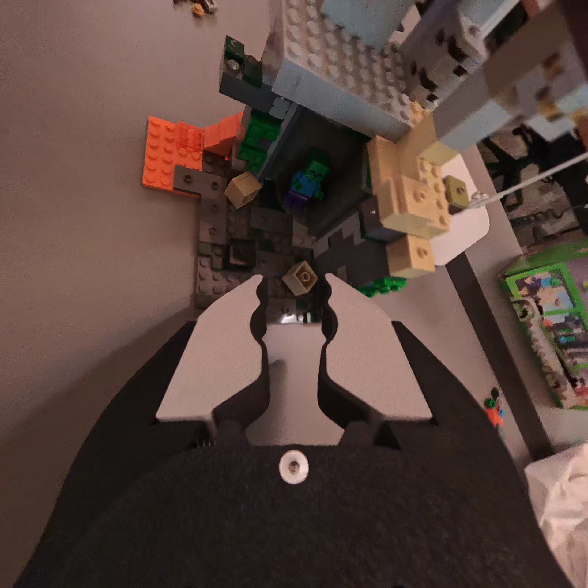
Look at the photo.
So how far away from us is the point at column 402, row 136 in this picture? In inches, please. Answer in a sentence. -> Measured from the camera, the point at column 402, row 136 is 4.6 inches away.
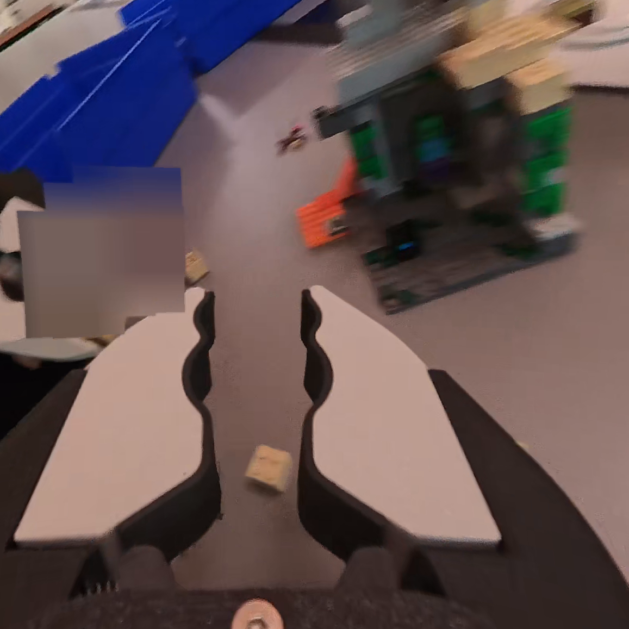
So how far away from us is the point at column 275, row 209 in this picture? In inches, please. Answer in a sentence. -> Measured from the camera, the point at column 275, row 209 is 14.1 inches away.
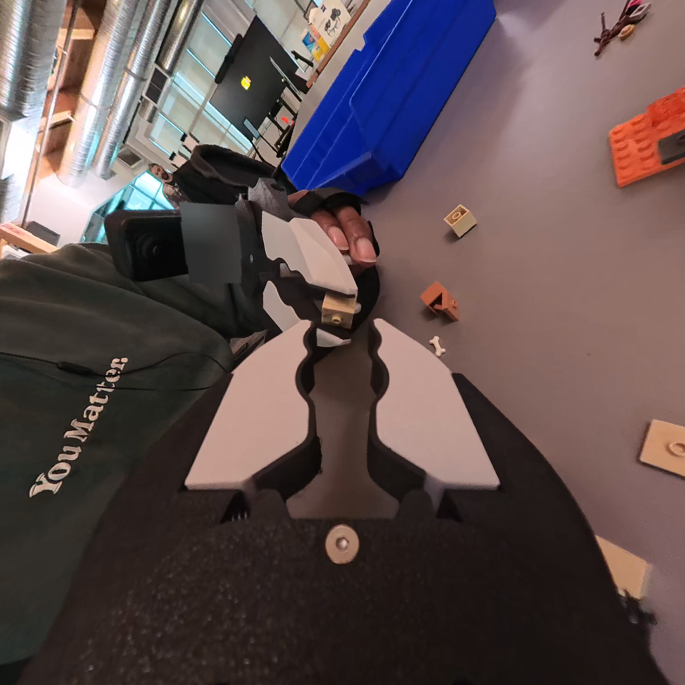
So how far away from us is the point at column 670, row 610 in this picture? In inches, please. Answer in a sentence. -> Measured from the camera, the point at column 670, row 610 is 3.4 inches away.
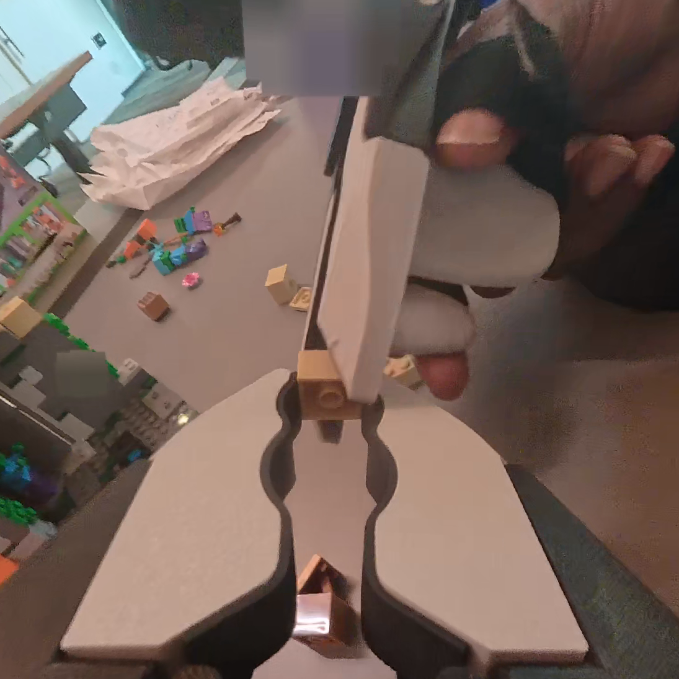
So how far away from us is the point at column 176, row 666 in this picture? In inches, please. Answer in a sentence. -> Measured from the camera, the point at column 176, row 666 is 2.2 inches away.
